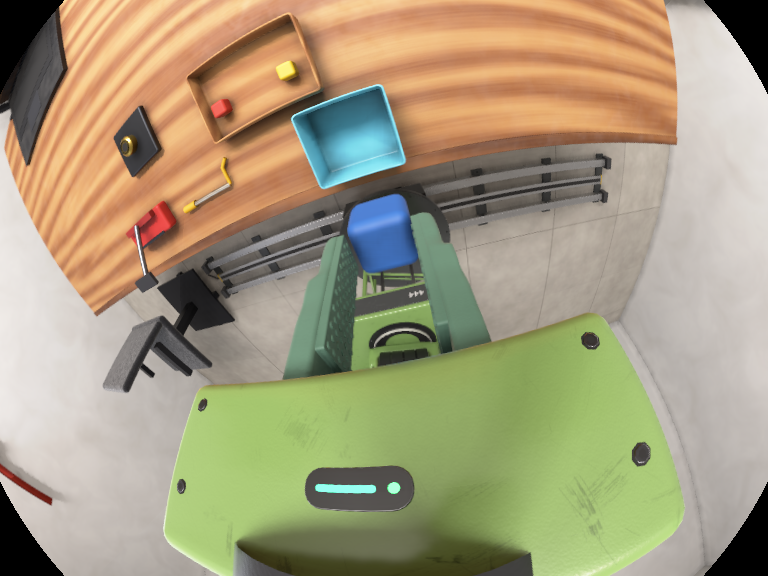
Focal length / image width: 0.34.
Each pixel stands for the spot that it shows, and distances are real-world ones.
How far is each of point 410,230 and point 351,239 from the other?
0.102 feet

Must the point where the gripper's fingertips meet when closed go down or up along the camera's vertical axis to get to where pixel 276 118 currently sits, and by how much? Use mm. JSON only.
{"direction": "up", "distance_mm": 273}

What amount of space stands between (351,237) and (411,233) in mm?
31

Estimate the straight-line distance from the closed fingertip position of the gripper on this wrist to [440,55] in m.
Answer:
0.41

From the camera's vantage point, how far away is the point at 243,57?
276 mm

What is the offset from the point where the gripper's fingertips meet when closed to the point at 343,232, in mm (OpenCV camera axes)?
(-170, -202, 926)

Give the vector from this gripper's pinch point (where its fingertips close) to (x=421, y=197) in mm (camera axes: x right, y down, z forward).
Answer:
(149, -325, 830)

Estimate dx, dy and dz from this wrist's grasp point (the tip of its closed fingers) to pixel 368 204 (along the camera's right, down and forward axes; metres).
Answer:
(-0.008, -0.016, 0.000)

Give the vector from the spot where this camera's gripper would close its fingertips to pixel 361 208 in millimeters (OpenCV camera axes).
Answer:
(-12, -13, -1)

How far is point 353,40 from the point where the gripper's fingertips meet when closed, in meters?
0.40

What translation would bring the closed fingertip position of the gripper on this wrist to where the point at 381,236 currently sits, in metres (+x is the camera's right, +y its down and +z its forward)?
(0.000, 0.006, -0.013)

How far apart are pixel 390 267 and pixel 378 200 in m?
0.04

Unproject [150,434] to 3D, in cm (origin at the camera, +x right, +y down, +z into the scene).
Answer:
(-225.0, 141.1, 147.8)

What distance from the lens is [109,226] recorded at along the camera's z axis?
1.473ft

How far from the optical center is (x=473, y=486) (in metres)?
0.03

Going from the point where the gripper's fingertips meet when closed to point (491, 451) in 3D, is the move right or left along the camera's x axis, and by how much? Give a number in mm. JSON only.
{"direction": "right", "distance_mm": 18}

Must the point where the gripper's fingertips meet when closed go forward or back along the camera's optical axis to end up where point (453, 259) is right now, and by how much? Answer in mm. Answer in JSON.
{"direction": "back", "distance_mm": 54}

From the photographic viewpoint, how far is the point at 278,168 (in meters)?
0.43

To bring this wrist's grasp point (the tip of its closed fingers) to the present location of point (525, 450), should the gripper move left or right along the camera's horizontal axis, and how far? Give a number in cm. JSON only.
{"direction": "right", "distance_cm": 2.3}

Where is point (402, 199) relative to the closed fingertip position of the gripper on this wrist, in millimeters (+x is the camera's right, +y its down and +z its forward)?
(11, -18, -3)
